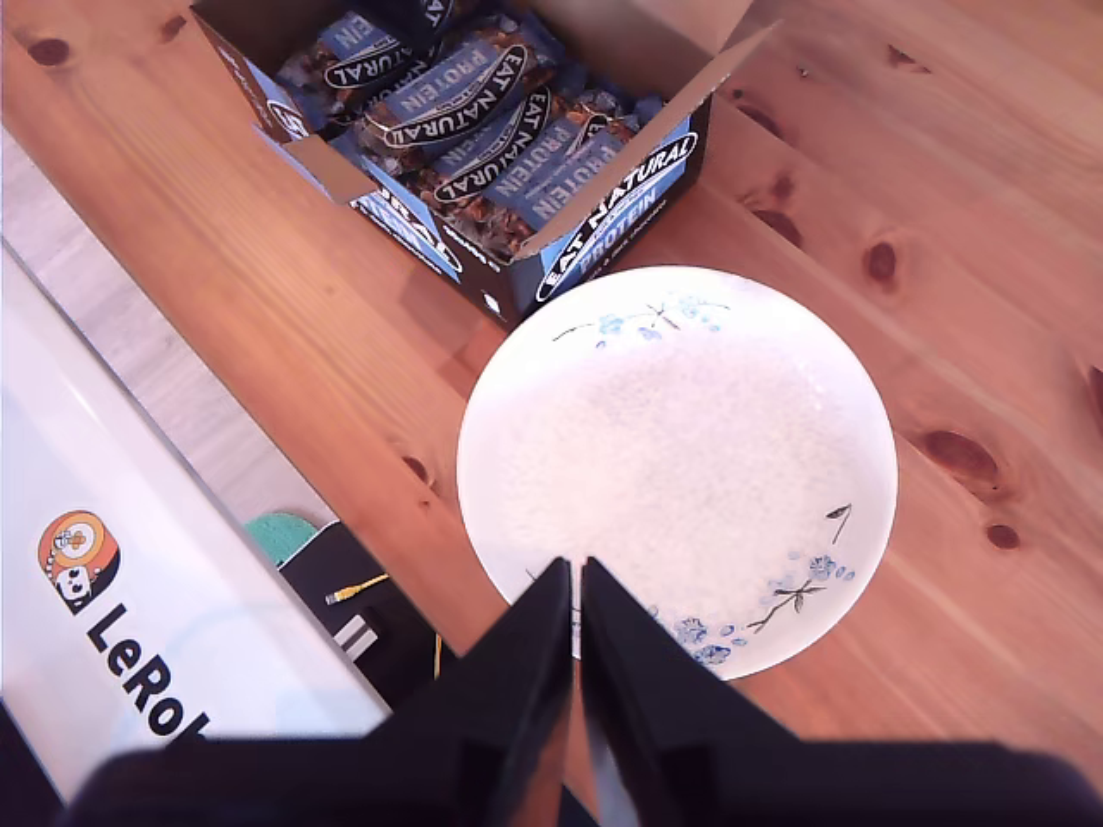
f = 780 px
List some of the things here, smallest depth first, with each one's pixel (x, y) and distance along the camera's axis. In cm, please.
1. cardboard snack box: [678, 50], 37.6 cm
2. white floral plate: [704, 436], 38.1 cm
3. blue protein bar: [493, 68], 43.9 cm

